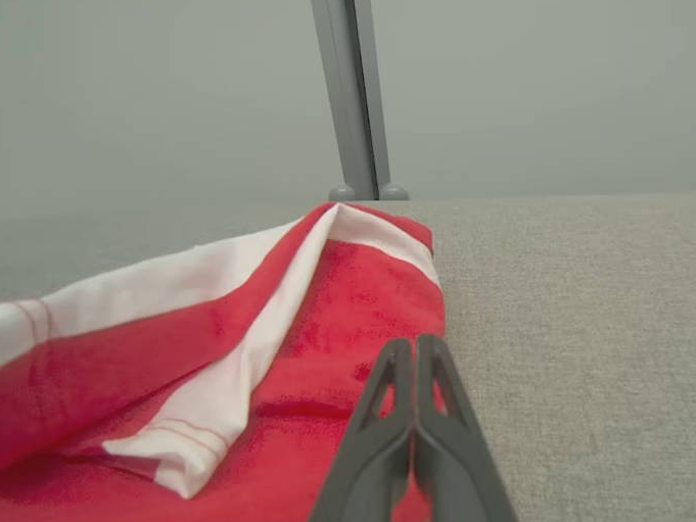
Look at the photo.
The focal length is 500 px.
**Question:** Tell me if the point at (5, 39) is beyond 40 cm from the camera. (yes/no)
**Answer:** Yes.

**Question:** distance from camera to the point at (238, 186) in cm?
**Answer:** Around 75.3 cm.

**Question:** Which is farther from the spot the photo was taken from, the point at (76, 384) or the point at (322, 221)?
**Answer:** The point at (322, 221).

**Question:** Which one is less deep in the scene, the point at (247, 297) or the point at (284, 97)?
**Answer:** The point at (247, 297).

**Question:** Compute the depth of the point at (166, 388) in camera coordinates. Measure in cm.
**Answer:** Around 15.6 cm.

**Question:** If you measured straight from the point at (166, 388) to the point at (247, 297) with a ruler, what would you get in cm?
**Answer:** Around 3.9 cm.

